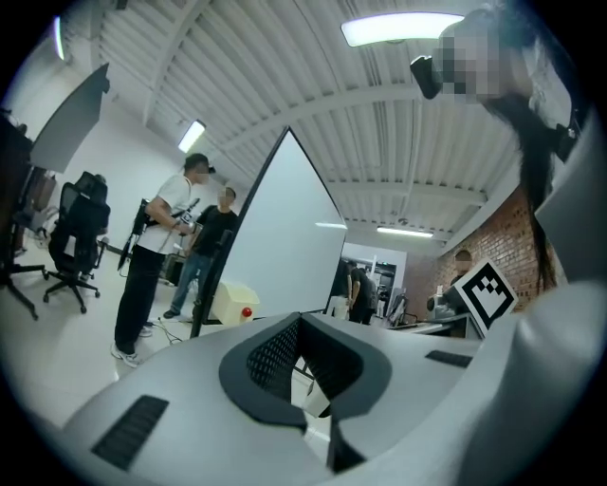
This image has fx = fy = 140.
Query: The spot at <378, 272> — depth?
A. 3.76 meters
B. 2.25 meters
Result: A.
Query: The spot at <324, 294> — depth?
A. 0.70 meters
B. 1.28 meters
Result: B.
Query: The spot at <350, 113> — depth?
A. 1.41 meters
B. 3.03 meters
Result: A.
Query: The spot at <382, 137> — depth?
A. 0.72 meters
B. 1.57 meters
Result: B.
